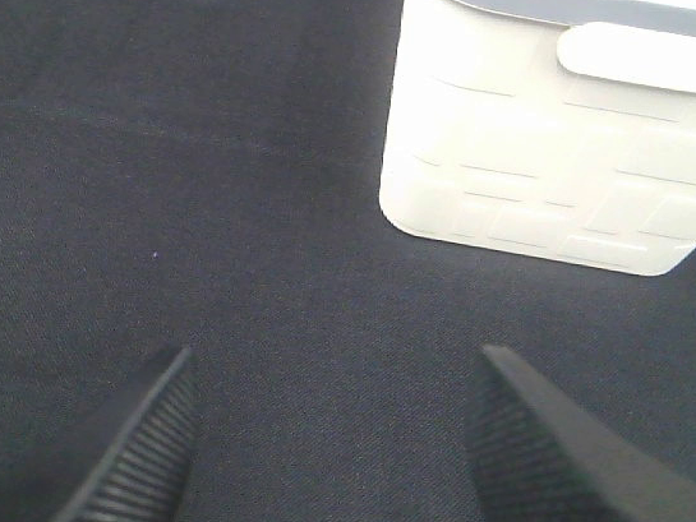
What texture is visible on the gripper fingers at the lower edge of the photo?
Parallel ridges

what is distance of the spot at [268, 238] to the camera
roughly 0.434 m

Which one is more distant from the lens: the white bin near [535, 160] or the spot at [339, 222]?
the spot at [339, 222]

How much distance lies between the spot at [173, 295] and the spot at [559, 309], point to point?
roughly 0.251 m

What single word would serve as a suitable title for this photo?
Container

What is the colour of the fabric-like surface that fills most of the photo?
Very dark, nearly black

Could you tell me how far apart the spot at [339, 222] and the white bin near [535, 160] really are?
roughly 0.143 m

